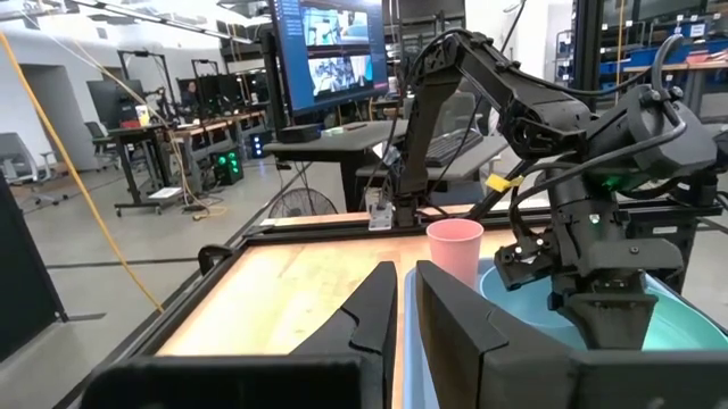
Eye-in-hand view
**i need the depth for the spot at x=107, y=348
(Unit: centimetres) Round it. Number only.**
200

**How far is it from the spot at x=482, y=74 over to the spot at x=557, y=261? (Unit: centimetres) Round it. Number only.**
25

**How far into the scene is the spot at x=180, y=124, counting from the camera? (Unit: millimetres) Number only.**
4576

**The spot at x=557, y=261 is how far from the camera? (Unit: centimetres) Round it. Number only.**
34

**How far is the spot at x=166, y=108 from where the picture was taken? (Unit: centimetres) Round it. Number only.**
452

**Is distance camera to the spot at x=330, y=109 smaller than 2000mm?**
yes

